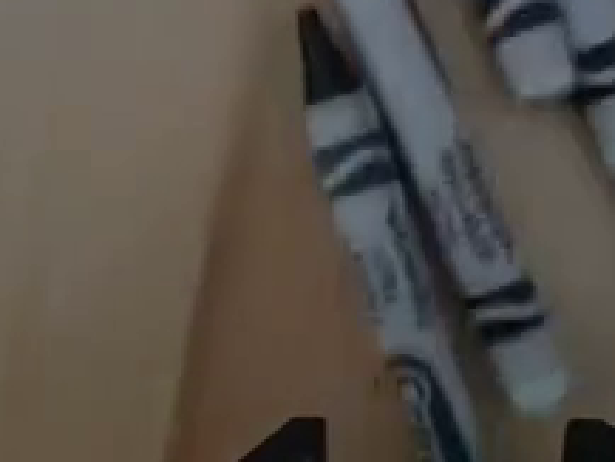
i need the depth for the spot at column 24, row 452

Depth: 0.115 m.

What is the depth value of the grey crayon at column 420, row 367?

0.111 m.

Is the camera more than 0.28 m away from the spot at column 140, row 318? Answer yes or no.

no

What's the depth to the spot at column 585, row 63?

It's roughly 0.109 m from the lens.

